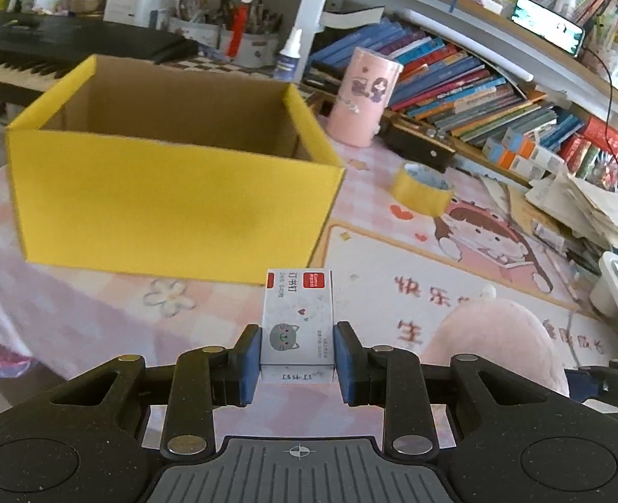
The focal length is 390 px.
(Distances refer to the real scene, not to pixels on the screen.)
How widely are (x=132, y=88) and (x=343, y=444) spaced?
42.8 cm

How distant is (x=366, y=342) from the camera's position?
1.005 ft

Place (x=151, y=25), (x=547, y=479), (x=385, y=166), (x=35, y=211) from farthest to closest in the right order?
(x=151, y=25), (x=385, y=166), (x=35, y=211), (x=547, y=479)

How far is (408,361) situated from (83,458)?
7.8cm

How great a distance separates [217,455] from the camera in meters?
0.059

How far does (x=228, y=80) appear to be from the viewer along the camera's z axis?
15.41 inches

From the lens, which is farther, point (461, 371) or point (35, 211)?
point (35, 211)

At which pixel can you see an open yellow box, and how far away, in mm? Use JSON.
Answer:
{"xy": [165, 188], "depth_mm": 239}

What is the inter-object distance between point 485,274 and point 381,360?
1.323 ft

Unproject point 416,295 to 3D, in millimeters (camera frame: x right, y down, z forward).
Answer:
(107, 45, 373)

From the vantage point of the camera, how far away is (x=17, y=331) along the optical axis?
0.341 metres

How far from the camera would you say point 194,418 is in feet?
0.225

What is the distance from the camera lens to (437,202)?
51.3 centimetres

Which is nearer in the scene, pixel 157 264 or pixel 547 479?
pixel 547 479

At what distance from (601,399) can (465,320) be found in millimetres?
100

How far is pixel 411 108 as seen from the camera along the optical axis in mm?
774

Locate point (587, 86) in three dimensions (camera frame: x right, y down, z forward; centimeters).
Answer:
(63.8, -36.6, 64.6)

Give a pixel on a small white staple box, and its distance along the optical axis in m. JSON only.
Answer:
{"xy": [298, 320], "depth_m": 0.151}

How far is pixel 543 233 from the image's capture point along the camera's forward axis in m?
0.608
